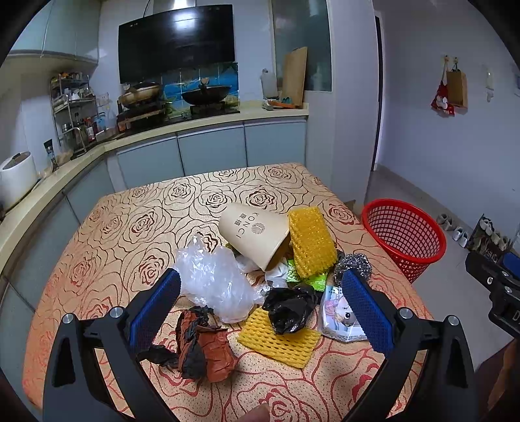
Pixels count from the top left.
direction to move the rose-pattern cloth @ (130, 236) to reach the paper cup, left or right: right
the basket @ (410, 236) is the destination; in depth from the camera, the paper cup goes farther
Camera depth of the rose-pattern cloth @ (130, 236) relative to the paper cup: farther.
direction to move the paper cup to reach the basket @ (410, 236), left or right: right
